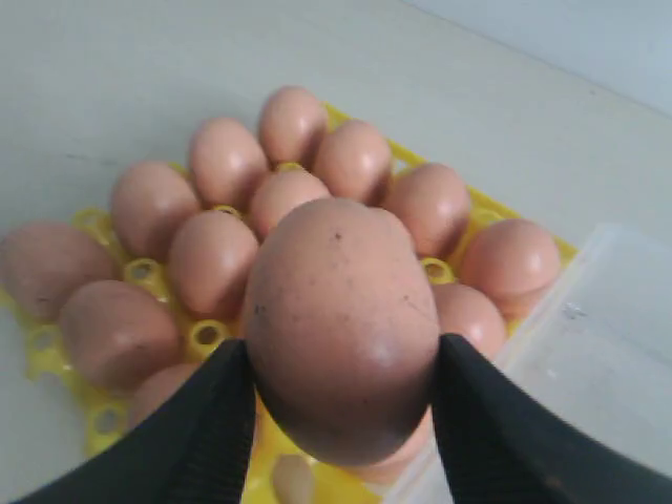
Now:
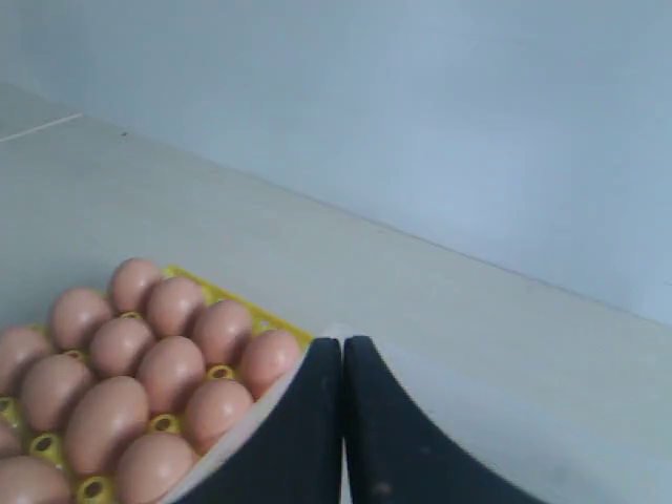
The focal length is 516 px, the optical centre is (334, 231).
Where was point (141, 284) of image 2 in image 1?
[301, 124]
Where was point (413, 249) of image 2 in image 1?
[643, 122]
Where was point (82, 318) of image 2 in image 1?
[233, 163]
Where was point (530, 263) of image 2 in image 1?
out of view
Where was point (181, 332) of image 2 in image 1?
[366, 201]
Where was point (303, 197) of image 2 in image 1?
[480, 37]
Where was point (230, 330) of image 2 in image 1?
[442, 208]
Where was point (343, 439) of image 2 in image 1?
on the gripper
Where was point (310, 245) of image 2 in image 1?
[496, 101]
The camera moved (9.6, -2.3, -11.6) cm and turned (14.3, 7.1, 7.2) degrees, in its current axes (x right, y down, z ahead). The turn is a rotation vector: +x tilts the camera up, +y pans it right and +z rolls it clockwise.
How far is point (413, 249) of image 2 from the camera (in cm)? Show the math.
Match in image 1: (643, 122)
Lens distortion: small
Corrected for the turn = (643, 122) rotated by (-14.3, -7.1, -7.2) degrees = (548, 224)
Shift in x = 548 - 413 = 135 px
Pixels from centre = 548 - 334 = 214 px
Depth = (focal length · move right - pixels from centre · move ahead) / shift = (516 · 9.6 - 214 · (-11.6)) / 135 = (4953.6 - (-2482.4)) / 135 = 7436 / 135 = 55.1 cm
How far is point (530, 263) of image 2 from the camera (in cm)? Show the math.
Match in image 1: out of view, so can't triangulate
Depth ≈ 50.4 cm
